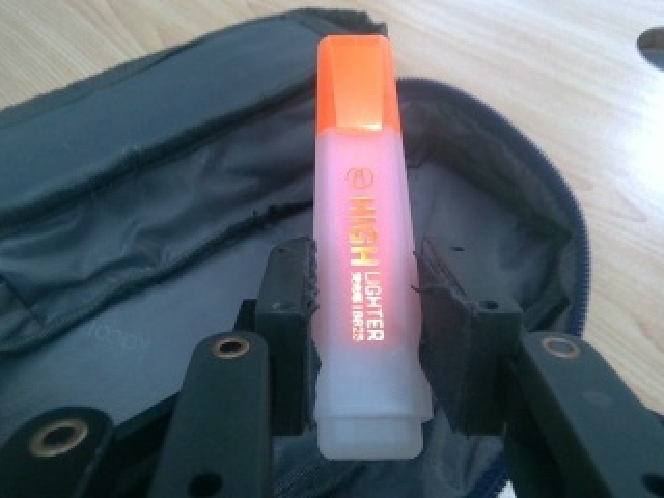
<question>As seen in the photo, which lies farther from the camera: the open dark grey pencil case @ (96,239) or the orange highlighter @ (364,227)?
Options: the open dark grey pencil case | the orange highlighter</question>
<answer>the open dark grey pencil case</answer>
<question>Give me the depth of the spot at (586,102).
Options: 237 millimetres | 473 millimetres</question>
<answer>237 millimetres</answer>
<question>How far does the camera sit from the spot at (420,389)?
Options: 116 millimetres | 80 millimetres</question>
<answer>80 millimetres</answer>
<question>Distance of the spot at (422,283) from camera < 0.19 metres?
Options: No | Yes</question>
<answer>Yes</answer>
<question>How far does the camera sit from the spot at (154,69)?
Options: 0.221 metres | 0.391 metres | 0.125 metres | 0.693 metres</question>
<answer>0.221 metres</answer>
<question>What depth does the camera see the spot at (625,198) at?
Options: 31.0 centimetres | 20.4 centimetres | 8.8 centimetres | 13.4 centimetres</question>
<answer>20.4 centimetres</answer>
